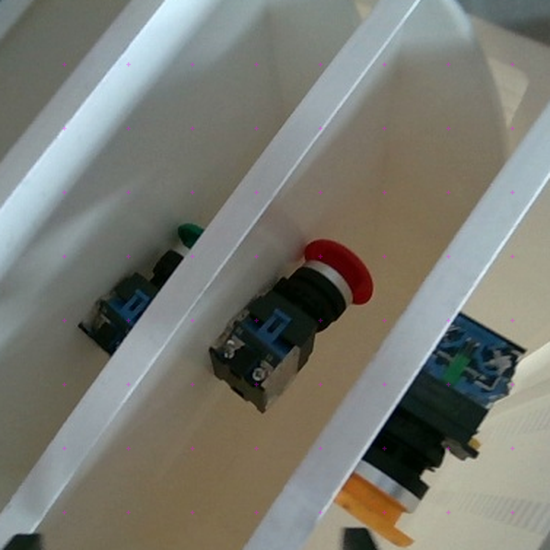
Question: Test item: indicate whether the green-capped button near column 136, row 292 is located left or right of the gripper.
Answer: left

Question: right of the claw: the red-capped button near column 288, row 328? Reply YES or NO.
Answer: YES

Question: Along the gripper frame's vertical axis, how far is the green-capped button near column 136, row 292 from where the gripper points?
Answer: 2.9 inches up

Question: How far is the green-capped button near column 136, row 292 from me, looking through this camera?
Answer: 10.7 inches

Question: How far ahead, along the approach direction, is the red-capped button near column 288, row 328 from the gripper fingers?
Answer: 3.1 inches

